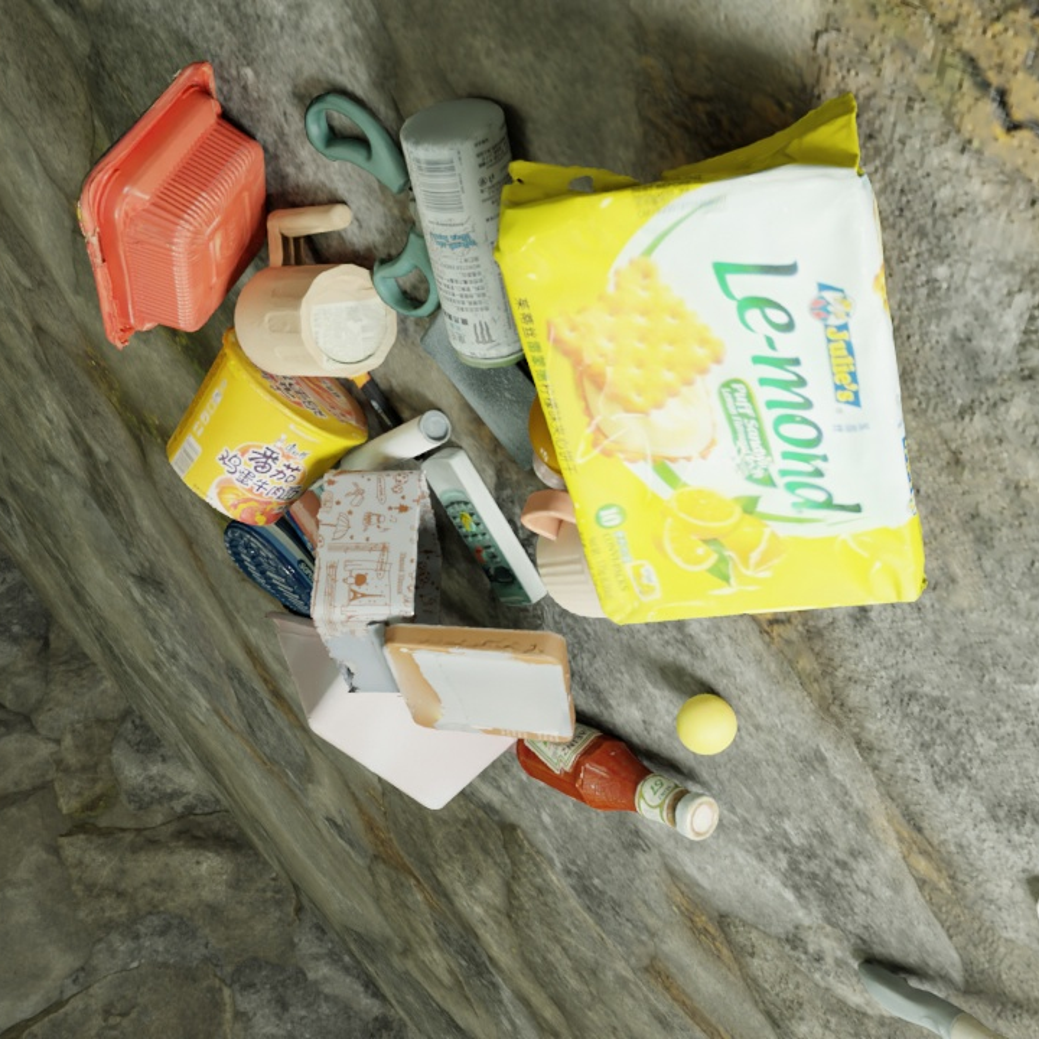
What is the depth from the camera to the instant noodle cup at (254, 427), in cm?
105.7
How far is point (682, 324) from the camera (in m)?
0.57
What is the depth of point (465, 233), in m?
0.73
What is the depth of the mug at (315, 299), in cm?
96.2
